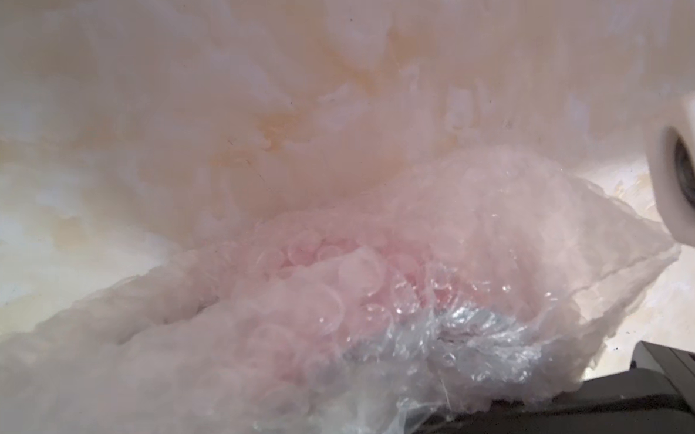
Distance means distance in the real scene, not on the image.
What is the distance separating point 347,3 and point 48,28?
0.086 meters

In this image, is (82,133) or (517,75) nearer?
(82,133)

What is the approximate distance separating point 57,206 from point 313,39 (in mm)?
97

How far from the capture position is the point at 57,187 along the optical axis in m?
0.143

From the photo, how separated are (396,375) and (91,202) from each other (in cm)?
11.4

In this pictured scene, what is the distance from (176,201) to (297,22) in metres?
0.071

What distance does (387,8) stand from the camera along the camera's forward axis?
0.484 ft

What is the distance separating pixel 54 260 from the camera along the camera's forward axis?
0.490ft

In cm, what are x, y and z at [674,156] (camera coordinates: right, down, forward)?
(7.3, -1.3, 7.7)

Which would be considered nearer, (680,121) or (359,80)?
(680,121)

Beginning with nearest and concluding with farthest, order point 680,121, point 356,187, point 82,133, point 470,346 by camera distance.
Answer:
point 680,121 → point 470,346 → point 82,133 → point 356,187

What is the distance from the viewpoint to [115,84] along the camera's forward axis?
13.9cm

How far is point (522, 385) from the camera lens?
97mm

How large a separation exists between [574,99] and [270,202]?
14.5 cm

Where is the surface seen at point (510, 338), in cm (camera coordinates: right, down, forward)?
(4.1, 2.8, 9.1)

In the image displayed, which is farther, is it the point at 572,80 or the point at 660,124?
the point at 572,80

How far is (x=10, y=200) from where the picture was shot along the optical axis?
142mm

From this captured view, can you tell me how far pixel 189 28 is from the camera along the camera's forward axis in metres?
0.138

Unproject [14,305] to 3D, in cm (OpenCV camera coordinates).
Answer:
(-10.7, 2.8, 15.1)

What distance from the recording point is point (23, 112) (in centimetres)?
13.6

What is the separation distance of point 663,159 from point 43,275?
18.8 cm

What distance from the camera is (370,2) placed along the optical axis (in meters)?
0.146

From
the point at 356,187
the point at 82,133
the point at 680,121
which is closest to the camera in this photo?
the point at 680,121
